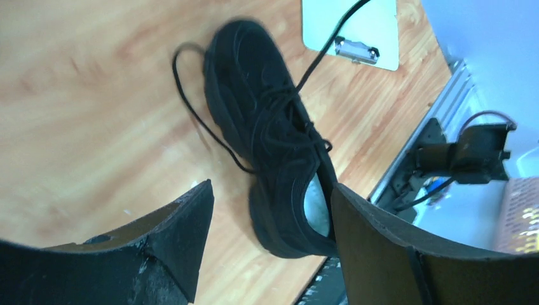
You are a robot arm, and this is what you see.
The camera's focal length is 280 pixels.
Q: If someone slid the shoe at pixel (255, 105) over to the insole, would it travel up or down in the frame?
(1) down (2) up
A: (1) down
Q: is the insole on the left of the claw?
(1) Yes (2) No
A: (2) No
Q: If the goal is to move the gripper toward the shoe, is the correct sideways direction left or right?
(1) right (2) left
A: (2) left
